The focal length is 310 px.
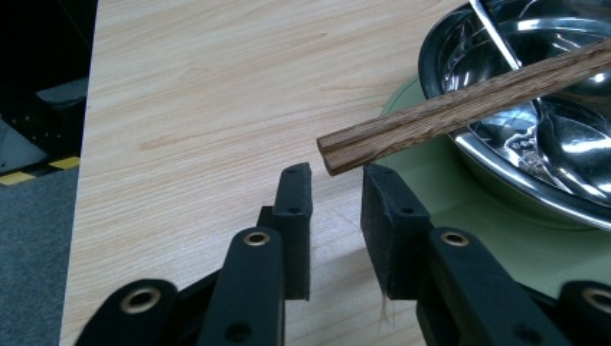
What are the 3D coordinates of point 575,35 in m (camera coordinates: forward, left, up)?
(0.152, -0.132, 0.068)

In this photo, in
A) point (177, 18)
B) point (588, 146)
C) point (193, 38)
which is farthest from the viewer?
point (177, 18)

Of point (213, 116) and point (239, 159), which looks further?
point (213, 116)

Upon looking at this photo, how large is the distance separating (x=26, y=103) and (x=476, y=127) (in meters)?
1.27

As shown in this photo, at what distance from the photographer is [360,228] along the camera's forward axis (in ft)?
0.43

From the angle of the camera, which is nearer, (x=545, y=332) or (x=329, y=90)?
(x=545, y=332)

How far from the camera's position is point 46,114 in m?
1.03

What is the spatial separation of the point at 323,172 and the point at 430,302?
101 mm

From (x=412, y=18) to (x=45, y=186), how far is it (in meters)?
1.19

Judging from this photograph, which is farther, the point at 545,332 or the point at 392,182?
the point at 392,182

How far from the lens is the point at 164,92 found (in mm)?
214

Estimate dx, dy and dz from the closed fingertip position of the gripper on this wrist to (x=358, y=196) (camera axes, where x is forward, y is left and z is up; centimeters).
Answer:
(4.2, -1.6, -0.4)

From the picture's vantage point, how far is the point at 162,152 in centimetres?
18.4

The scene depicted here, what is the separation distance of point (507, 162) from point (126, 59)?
263 millimetres

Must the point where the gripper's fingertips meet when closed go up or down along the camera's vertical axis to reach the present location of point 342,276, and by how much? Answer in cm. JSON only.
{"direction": "down", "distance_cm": 3.7}

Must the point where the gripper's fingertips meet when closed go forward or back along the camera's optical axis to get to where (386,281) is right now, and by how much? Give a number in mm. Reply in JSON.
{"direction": "back", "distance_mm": 32}

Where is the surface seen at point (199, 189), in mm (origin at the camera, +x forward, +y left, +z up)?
(167, 57, -9)

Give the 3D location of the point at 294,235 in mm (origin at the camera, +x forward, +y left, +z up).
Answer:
(78, 3, -15)

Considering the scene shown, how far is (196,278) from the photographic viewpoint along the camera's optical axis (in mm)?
140

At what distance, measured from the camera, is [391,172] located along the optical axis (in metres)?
0.10

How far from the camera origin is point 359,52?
0.722 ft

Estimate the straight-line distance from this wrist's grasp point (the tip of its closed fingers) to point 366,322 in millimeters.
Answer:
55

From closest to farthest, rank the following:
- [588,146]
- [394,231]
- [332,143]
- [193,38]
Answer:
[394,231]
[332,143]
[588,146]
[193,38]

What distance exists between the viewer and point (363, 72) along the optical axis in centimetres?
20.7

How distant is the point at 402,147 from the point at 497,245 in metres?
0.06

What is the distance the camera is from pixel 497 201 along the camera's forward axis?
141mm

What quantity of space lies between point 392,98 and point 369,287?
0.366 ft
